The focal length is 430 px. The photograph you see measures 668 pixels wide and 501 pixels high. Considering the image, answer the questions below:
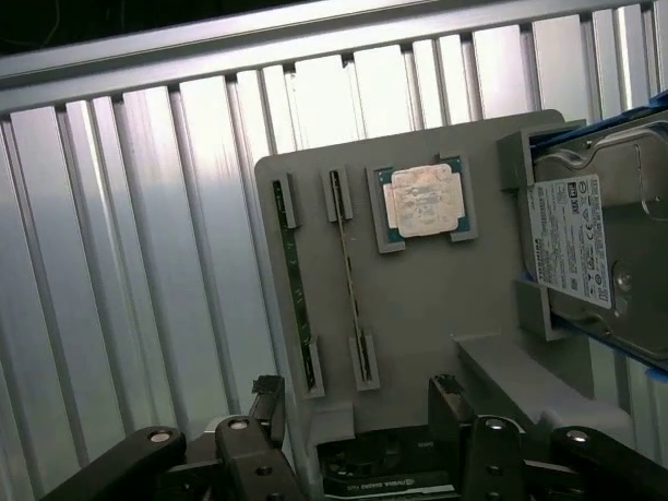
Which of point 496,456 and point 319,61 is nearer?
point 496,456

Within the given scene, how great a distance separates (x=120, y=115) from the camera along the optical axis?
11.56 inches

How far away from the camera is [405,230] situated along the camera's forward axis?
10.73 inches

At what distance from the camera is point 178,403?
1.003 feet

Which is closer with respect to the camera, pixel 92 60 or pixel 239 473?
pixel 239 473

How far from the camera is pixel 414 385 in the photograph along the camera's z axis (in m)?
0.29

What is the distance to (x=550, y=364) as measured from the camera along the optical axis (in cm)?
29.3

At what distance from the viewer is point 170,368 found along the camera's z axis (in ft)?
1.00

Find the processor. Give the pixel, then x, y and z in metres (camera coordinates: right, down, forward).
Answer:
(425, 201), at (0.057, -0.031, 0.271)

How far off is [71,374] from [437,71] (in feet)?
1.09

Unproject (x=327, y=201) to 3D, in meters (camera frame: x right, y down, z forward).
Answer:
(-0.004, -0.030, 0.264)

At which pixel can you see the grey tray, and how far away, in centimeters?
[422, 305], 29.0 centimeters

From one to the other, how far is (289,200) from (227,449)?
18.8 cm

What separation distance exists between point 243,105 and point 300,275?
12.1cm

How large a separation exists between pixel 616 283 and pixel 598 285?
13 mm

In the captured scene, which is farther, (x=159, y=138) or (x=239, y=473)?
(x=159, y=138)

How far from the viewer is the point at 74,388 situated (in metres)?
0.31

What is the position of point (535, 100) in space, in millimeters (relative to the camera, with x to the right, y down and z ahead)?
(135, -100, 286)

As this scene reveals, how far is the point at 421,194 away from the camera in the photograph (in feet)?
0.89

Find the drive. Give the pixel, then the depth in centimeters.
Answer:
(609, 237), 18.5 centimeters
